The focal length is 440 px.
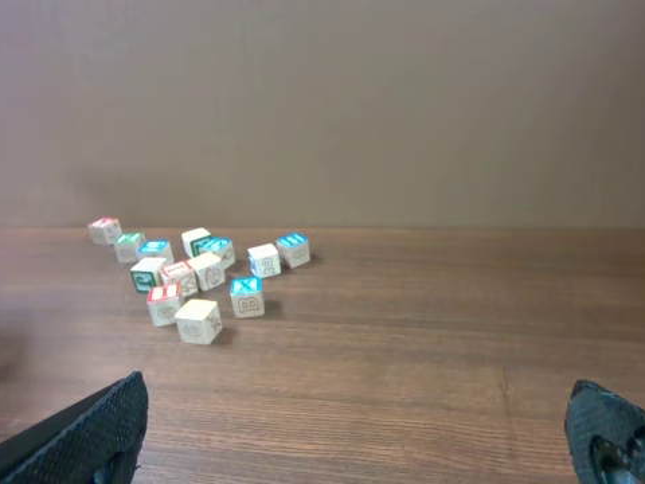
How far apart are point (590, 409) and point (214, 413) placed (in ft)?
0.997

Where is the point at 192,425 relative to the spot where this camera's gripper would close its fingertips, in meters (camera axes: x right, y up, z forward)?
(-0.102, -0.101, 0.234)

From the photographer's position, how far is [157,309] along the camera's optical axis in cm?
44.7

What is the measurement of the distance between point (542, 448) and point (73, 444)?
0.294 meters

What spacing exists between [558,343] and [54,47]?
2.312 ft

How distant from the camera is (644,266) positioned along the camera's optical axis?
0.463 m

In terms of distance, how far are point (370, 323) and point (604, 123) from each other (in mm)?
384

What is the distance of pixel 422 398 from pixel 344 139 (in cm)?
36.4

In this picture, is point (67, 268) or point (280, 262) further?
point (67, 268)

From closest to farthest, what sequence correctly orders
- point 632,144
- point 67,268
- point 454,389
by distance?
point 454,389, point 632,144, point 67,268

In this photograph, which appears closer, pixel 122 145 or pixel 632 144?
pixel 632 144

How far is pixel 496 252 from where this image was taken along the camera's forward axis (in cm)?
52.4

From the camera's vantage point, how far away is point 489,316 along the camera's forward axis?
410 mm

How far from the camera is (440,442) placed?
0.953 ft

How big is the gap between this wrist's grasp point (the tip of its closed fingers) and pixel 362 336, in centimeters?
31.4

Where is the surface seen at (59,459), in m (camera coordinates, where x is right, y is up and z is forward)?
(-0.041, -0.034, 0.072)

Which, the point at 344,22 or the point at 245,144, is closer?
the point at 344,22

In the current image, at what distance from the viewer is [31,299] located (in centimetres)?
52.4

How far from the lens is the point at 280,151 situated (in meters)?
0.608

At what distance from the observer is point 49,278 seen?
0.566 meters

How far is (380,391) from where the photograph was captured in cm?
33.9

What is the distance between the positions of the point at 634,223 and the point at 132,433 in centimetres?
65.2

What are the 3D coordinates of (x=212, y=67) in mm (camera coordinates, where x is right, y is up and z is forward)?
(-141, 226, 575)

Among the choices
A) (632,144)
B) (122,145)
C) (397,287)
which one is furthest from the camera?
(122,145)

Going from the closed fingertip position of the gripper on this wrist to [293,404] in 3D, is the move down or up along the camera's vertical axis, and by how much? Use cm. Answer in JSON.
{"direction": "down", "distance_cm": 9.0}

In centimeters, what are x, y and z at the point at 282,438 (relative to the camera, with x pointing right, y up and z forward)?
(-2.7, -13.9, 30.9)

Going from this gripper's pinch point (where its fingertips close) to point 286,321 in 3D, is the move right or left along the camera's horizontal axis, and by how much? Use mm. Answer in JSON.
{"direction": "left", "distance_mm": 42}
